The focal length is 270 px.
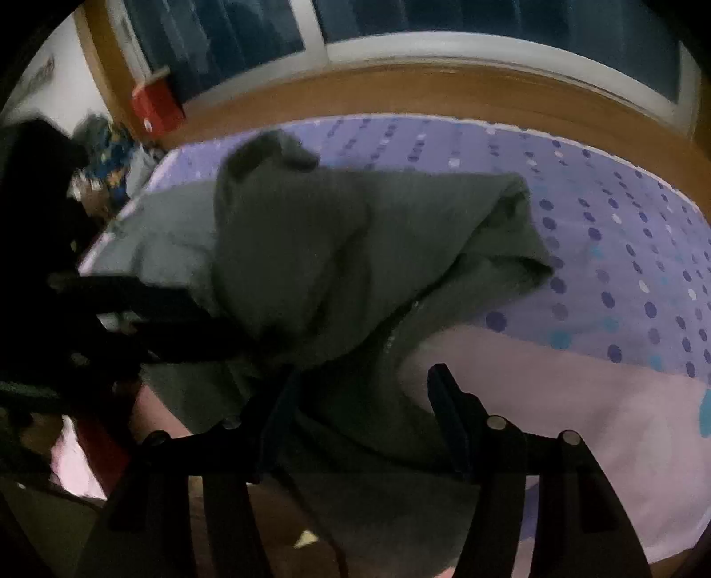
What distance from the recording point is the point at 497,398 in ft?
0.378

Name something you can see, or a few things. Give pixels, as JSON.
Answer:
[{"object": "pale pink band", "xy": [578, 400]}, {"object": "red box", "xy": [156, 107]}]

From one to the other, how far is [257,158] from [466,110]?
10.67 inches

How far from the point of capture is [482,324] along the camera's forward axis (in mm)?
138

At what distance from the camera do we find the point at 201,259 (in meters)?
0.210

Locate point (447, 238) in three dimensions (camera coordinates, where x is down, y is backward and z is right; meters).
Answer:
(-0.034, -0.147, 0.049)

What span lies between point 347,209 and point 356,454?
0.132 m

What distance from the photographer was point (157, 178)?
1.565ft

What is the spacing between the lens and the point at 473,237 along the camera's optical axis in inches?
5.83

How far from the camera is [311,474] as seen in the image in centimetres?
10.9

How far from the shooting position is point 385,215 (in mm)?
164

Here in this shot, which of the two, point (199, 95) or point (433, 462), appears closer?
point (433, 462)

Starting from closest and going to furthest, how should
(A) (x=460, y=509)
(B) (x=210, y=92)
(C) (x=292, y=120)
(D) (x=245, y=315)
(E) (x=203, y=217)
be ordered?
(A) (x=460, y=509)
(D) (x=245, y=315)
(E) (x=203, y=217)
(C) (x=292, y=120)
(B) (x=210, y=92)

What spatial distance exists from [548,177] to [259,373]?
0.940 ft

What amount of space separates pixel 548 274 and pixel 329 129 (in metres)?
0.335

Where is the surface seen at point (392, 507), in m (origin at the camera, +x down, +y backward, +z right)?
(0.092, -0.094, 0.014)

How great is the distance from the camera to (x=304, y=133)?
341mm

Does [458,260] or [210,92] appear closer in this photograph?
[458,260]
